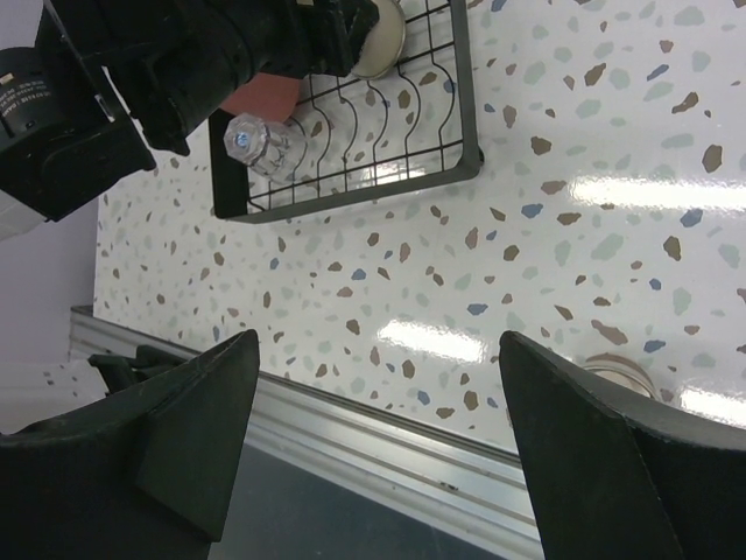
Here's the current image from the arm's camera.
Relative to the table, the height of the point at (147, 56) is 271 millimeters.
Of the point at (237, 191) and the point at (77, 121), the point at (77, 121) is higher.
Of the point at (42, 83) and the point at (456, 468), the point at (42, 83) is higher.
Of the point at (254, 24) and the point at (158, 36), the point at (158, 36) is higher.
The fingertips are 293 millimeters off the table.
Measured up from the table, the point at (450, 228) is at 0 millimeters.
